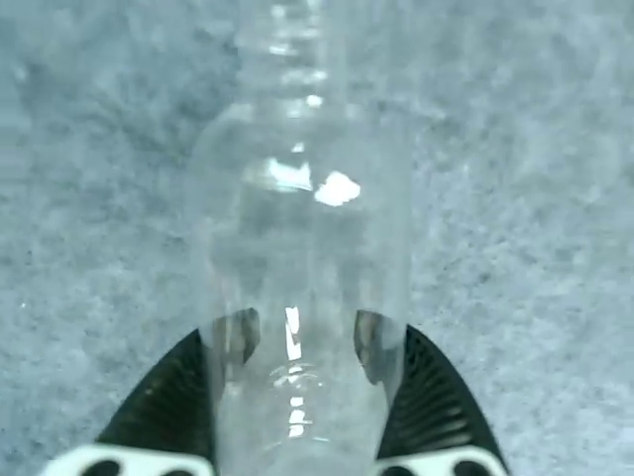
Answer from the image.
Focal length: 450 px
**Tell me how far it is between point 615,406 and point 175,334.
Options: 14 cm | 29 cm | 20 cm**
14 cm

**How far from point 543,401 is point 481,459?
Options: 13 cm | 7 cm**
7 cm

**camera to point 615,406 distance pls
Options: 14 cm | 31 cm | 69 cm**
14 cm

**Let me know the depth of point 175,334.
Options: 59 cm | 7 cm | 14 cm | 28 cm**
14 cm

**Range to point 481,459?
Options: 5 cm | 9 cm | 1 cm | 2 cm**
9 cm

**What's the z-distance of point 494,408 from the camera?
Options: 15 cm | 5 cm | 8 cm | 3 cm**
15 cm

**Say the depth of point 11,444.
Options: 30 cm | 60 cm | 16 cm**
16 cm

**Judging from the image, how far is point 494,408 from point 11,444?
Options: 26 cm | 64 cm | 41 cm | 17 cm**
17 cm

